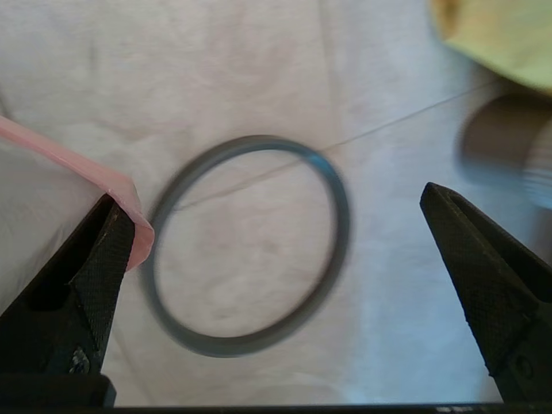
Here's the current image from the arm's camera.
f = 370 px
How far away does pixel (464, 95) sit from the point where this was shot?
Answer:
About 53.9 centimetres
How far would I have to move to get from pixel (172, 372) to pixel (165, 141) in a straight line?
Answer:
About 25.9 centimetres
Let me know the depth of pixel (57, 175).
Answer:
About 26.3 centimetres
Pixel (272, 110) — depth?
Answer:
About 38.6 centimetres
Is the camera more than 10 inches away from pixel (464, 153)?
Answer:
Yes
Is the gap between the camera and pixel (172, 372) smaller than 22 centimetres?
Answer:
No
